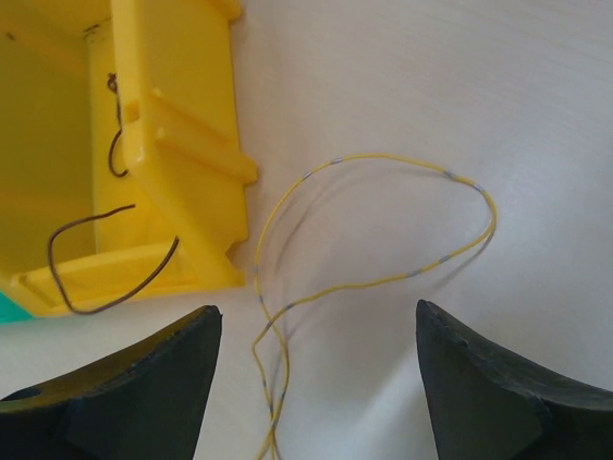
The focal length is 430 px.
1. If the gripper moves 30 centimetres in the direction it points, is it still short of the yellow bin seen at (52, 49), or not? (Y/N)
N
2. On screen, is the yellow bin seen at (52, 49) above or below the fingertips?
above
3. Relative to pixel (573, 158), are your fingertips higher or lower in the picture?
lower
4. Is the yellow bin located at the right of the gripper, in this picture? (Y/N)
N
